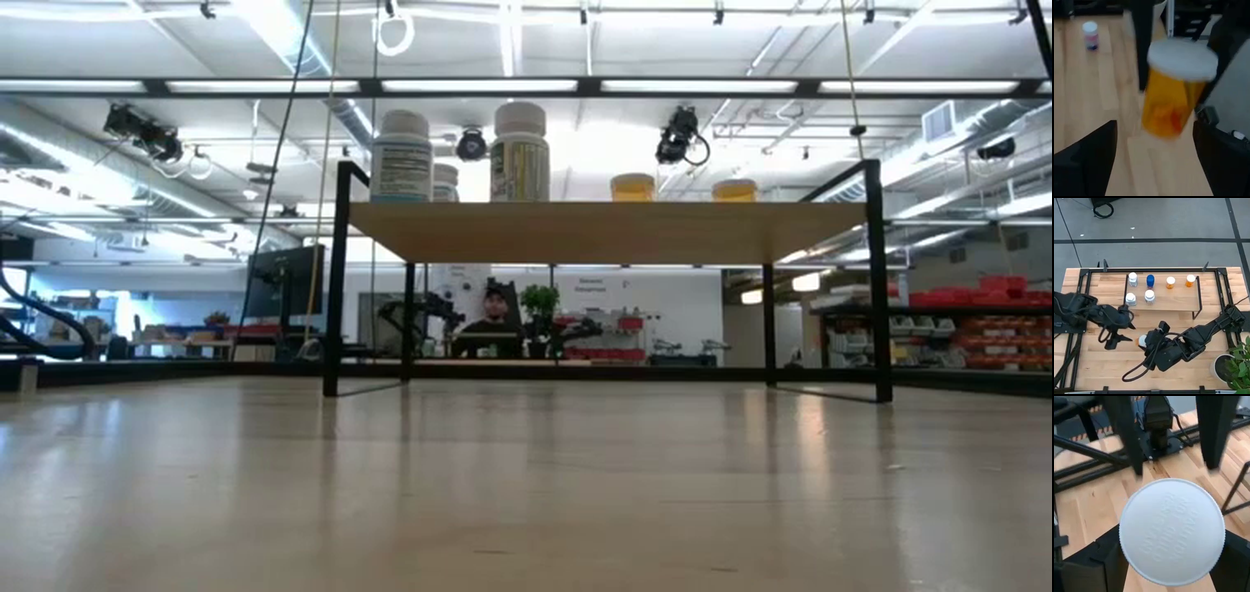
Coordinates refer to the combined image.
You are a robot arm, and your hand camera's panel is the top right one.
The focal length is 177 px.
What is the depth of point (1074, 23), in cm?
57.2
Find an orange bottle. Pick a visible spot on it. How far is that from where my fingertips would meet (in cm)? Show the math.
Where the fingertips would meet: at (1158, 130), depth ~ 11.0 cm
Orange bottle: at (1171, 90), depth ~ 11.1 cm
Ahead = object depth - fingertip depth = 11.1 - 11.0 = 0.1 cm
Right of the fingertips ~ 0.8 cm
Down from the fingertips ~ -2.5 cm
Straight-line distance = sqrt(ahead**2 + right**2 + down**2) = sqrt(0.1**2 + 0.8**2 + (-2.5)**2) = 2.6 cm
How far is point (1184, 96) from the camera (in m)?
0.111
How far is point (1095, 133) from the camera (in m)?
0.085
